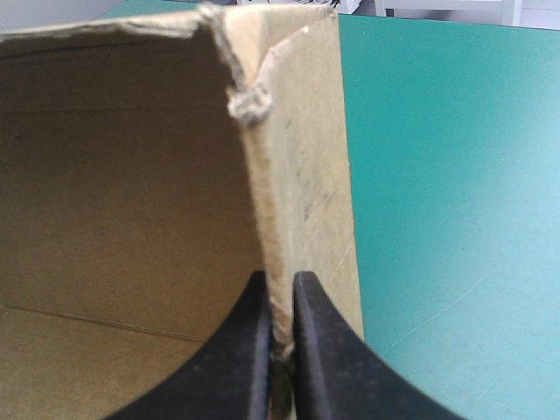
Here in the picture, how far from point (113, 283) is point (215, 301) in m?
0.056

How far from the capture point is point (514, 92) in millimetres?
363

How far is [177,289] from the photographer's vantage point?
0.213 meters

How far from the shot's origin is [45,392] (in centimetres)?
21.4

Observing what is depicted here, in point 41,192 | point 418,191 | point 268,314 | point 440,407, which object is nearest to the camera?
point 440,407

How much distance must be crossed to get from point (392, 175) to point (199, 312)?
0.613 feet

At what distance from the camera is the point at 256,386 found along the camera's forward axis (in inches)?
2.71

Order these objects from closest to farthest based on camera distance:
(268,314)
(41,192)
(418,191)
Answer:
(268,314) < (41,192) < (418,191)

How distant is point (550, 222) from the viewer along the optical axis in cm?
27.1

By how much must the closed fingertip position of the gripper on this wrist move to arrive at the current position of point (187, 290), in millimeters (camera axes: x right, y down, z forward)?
(-46, 17, 89)

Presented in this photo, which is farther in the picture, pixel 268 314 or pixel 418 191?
pixel 418 191

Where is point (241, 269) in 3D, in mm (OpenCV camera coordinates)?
(-17, 36, 197)

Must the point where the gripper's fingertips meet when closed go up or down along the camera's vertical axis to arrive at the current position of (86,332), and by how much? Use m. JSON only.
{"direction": "down", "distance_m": 0.045}

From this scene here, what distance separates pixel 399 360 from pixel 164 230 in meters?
0.145

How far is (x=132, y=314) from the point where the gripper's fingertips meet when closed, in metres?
0.136

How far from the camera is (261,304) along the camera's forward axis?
9.7 cm

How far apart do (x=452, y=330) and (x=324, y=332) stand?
0.606 feet

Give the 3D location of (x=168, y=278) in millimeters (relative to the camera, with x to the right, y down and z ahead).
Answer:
(-54, 43, 211)

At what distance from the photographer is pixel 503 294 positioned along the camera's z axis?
0.815 ft

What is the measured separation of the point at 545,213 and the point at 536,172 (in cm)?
3.7

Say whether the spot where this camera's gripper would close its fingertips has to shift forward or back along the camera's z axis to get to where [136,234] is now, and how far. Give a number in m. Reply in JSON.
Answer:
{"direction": "forward", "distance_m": 0.082}

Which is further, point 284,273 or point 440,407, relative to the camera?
point 284,273

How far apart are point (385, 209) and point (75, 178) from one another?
20.4 cm

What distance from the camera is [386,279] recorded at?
272 mm

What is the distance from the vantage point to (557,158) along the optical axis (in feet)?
0.991

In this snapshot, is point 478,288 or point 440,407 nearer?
point 440,407

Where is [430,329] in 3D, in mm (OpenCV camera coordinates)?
(85, 78, 244)
